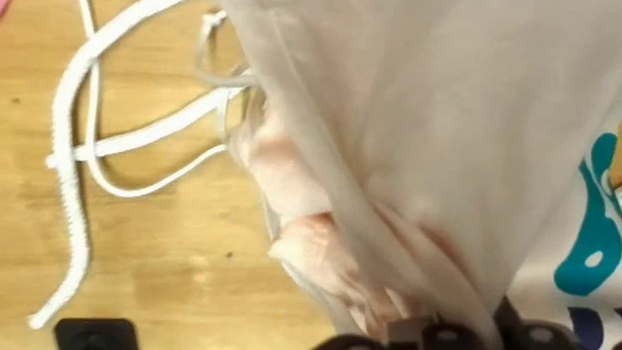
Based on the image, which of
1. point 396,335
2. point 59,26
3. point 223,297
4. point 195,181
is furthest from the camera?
point 223,297

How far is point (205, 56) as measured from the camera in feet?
1.640

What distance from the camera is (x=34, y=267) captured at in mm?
582

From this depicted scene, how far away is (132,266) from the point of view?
1.896 feet

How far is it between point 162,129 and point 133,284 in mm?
158

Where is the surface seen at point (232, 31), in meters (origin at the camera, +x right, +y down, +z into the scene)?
(-0.059, -0.109, 0.492)

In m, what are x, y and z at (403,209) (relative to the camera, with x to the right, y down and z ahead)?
(0.022, 0.008, 0.147)

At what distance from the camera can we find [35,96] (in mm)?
520

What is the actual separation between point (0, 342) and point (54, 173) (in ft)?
0.651

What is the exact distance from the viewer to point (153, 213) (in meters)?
0.556

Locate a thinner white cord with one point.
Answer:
(93, 95)

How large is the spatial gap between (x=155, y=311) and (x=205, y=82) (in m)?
0.229

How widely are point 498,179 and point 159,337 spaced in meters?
0.519

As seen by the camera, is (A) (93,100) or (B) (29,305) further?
(B) (29,305)

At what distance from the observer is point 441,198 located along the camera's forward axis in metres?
0.148

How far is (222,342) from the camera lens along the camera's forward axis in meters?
0.607

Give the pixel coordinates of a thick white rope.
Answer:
(67, 133)

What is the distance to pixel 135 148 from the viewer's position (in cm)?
53.1

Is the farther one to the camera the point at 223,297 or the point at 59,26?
the point at 223,297
